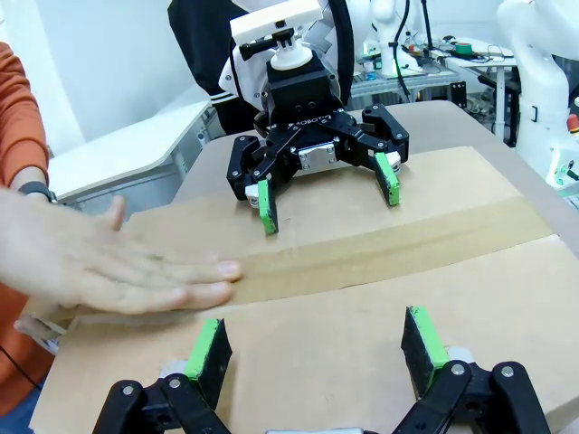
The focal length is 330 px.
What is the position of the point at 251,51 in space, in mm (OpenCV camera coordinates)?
(-33, -146, 256)

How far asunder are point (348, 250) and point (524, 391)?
143 millimetres

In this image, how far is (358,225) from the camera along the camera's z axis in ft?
0.734

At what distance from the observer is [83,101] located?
1410 millimetres

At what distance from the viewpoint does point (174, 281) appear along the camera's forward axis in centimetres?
18.9

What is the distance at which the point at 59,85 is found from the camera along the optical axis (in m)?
1.253

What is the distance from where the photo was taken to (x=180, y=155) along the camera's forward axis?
0.979m

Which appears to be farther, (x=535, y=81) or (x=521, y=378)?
(x=535, y=81)

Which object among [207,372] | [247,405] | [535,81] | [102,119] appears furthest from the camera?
[102,119]

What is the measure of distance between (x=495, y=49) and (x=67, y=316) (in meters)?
2.311

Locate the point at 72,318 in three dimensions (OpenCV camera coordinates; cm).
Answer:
(-16.6, 7.4, 20.6)

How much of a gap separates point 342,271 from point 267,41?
0.200 m

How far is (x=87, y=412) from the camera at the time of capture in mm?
129

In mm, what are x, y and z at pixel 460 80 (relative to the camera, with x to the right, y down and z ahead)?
(863, -714, 1388)

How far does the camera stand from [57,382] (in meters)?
0.147

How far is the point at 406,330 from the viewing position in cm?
12.5

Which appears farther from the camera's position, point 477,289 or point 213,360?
point 477,289

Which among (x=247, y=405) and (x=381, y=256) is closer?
(x=247, y=405)

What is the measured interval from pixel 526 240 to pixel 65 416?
0.292 meters

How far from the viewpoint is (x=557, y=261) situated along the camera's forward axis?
0.148 m

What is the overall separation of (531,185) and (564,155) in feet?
0.956

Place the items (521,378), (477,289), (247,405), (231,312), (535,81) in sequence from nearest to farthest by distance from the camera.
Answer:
(521,378), (247,405), (477,289), (231,312), (535,81)

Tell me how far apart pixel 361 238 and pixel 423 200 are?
0.197 feet
